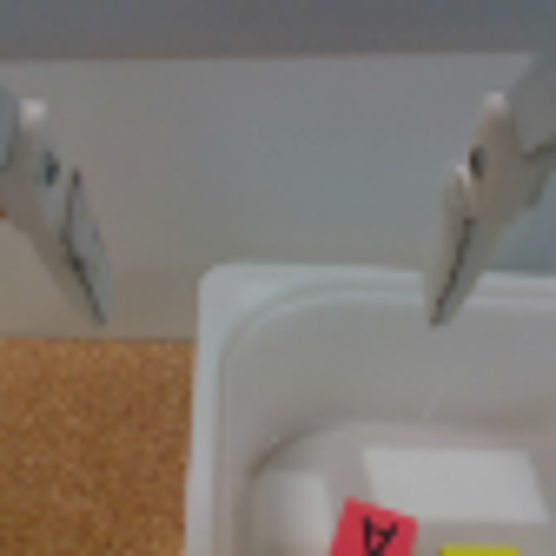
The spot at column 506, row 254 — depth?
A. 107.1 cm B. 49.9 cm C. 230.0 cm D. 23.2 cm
B. 49.9 cm
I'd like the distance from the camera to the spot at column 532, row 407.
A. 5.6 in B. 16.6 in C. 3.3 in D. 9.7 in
B. 16.6 in
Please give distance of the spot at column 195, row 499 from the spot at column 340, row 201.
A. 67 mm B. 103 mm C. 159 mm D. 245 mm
D. 245 mm
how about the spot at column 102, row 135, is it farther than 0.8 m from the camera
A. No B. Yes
A. No
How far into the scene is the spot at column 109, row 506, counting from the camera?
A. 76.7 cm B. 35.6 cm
B. 35.6 cm
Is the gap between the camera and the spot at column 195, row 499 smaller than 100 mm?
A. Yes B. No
B. No
